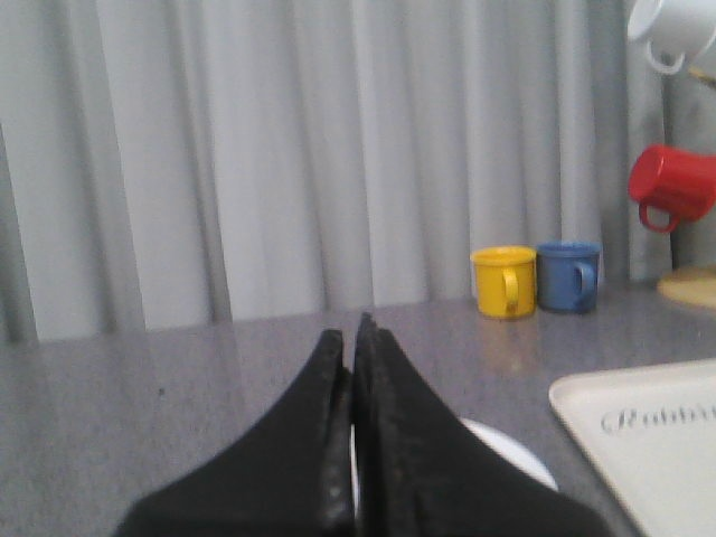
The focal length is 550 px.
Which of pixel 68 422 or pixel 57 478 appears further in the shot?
pixel 68 422

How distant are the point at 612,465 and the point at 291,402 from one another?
322mm

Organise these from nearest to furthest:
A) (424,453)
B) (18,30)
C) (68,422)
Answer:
(424,453)
(68,422)
(18,30)

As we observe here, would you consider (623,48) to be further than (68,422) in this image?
Yes

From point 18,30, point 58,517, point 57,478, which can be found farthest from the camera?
point 18,30

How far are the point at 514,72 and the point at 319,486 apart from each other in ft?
2.369

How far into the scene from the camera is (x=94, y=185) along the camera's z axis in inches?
28.78

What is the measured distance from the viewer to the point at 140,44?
0.682m

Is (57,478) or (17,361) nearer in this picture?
(57,478)

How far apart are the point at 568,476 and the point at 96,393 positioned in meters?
0.449

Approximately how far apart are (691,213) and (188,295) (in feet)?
2.059

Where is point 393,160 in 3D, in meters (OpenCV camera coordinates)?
(0.045, -0.108, 0.715)

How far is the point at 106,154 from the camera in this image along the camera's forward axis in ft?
2.360

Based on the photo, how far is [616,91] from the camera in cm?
72.1

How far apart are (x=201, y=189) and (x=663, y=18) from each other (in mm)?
572

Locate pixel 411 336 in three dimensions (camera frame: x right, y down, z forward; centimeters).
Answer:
(5.9, 10.5, 62.3)

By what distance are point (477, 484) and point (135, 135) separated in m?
0.723

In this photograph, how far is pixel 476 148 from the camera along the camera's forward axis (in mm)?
714

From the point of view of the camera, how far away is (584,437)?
0.374 meters

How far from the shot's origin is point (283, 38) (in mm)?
692

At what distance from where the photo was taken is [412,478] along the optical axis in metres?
0.065

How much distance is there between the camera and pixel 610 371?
1.549ft

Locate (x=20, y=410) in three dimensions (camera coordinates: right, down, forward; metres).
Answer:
(-0.327, 0.161, 0.534)
